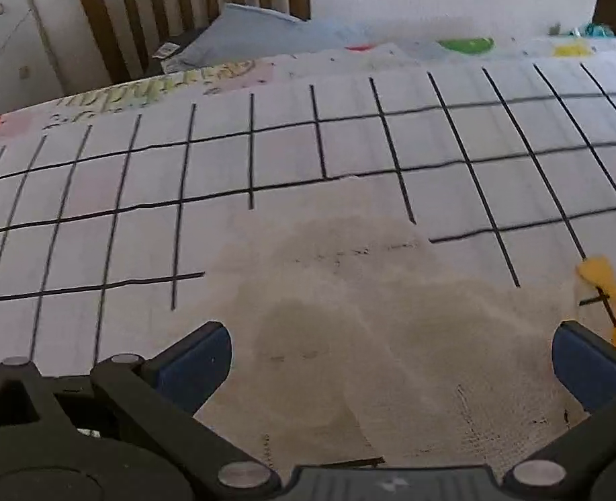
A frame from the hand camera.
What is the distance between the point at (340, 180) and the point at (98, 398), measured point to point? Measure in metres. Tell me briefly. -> Roughly 0.194 m.
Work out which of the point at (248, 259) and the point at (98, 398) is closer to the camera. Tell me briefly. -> The point at (98, 398) is nearer.
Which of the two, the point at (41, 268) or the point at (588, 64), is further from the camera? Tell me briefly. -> I think the point at (588, 64).
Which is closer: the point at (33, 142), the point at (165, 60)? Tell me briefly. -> The point at (33, 142) is closer to the camera.
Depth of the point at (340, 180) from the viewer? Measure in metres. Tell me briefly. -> About 0.261 m.
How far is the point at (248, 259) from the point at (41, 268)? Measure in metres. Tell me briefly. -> Close to 0.121 m.
